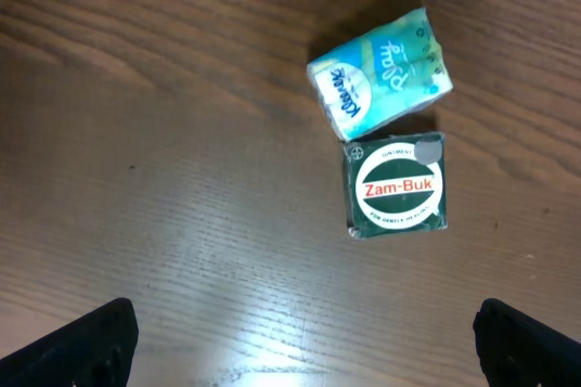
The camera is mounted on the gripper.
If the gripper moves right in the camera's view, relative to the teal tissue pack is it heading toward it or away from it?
Toward it.

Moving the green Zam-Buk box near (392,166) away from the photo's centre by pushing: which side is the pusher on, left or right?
Left.

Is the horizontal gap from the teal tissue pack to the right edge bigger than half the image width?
No.

